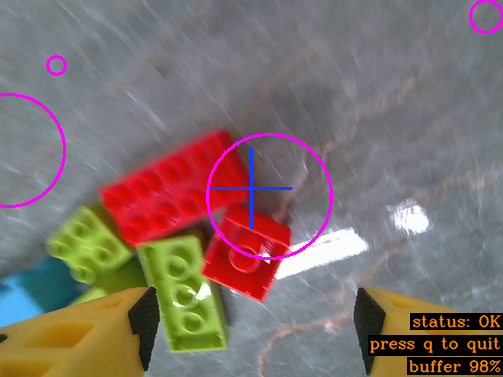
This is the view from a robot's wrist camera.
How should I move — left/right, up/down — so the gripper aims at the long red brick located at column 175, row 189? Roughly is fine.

left by 35 mm / up by 12 mm

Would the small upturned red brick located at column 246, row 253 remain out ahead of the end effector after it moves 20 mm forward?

yes

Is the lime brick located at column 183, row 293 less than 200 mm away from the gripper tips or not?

yes

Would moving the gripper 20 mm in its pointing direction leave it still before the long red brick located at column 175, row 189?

yes

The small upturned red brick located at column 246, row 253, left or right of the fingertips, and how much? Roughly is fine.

left by 4 mm

